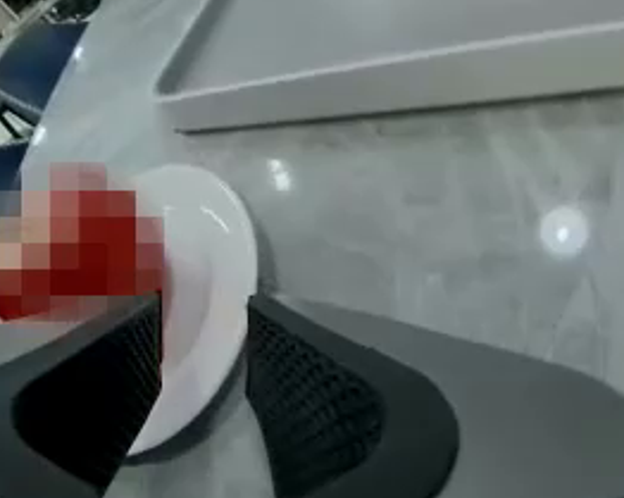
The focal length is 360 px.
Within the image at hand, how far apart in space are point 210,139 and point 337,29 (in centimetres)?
10.5

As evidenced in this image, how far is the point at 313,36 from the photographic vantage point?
19.7 cm

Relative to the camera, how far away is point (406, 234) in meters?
0.142

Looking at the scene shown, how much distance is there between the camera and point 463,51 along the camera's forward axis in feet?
0.401

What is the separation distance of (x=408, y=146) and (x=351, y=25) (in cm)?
9.2

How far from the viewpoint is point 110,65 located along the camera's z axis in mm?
353

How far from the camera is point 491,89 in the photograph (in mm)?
135

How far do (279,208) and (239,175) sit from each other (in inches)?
1.45

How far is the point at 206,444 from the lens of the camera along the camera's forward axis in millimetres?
134

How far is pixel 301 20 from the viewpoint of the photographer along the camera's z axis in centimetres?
21.0

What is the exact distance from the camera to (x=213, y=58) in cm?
23.1

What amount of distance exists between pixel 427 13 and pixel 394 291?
0.145m

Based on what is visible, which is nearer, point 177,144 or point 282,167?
point 282,167

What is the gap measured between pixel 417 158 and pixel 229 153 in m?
0.105

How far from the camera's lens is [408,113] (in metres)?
0.162

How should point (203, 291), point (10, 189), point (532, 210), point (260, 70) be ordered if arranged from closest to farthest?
point (532, 210)
point (203, 291)
point (260, 70)
point (10, 189)

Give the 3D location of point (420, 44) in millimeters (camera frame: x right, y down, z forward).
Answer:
(59, -96, 163)

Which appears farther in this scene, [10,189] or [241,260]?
[10,189]

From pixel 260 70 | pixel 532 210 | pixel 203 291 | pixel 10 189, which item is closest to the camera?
pixel 532 210

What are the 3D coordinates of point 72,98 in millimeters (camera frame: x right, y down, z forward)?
(-301, -177, 360)

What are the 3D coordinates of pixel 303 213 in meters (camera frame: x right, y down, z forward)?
(-0.003, -0.016, 0.165)

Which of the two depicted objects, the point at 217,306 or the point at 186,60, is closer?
the point at 217,306

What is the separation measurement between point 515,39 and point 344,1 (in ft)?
0.430
